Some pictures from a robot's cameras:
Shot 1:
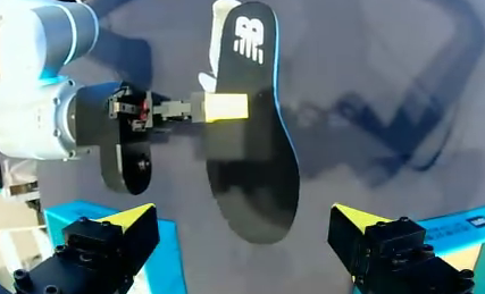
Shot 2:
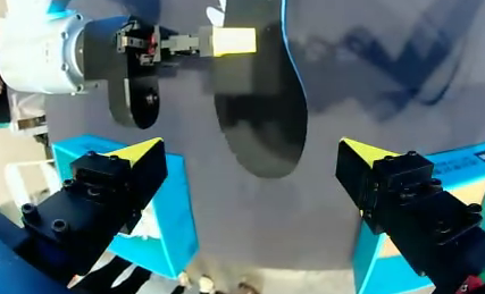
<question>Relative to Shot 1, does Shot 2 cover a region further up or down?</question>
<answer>down</answer>
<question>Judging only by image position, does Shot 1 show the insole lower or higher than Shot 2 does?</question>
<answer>lower</answer>
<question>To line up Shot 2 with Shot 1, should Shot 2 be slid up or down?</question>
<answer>down</answer>
